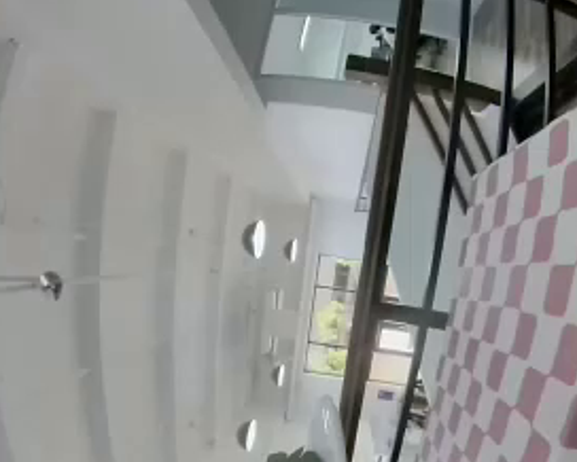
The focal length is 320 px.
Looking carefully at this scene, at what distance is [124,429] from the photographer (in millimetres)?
3216

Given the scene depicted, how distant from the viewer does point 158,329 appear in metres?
4.045

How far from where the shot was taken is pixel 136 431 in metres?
3.418

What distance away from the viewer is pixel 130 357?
11.544 ft

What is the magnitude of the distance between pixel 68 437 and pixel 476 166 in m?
4.400

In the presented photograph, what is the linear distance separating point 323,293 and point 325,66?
391.5 centimetres

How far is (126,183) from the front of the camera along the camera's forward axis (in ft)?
11.389

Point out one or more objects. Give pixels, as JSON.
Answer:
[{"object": "plate", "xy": [327, 448]}]

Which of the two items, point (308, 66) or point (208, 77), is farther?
point (308, 66)

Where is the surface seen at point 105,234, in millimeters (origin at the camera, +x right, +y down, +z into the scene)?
(-1844, -50, 3213)

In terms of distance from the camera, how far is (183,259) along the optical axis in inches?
178.19

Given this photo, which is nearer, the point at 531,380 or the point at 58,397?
the point at 531,380

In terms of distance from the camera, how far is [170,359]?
13.902 ft

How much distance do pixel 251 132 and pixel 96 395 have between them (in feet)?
10.575

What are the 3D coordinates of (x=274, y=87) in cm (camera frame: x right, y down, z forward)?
(-17.1, -153.9, 358.7)

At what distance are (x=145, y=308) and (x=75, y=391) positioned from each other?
1.294 metres

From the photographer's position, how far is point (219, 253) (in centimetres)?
515.1

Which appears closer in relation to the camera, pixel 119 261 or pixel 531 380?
pixel 531 380
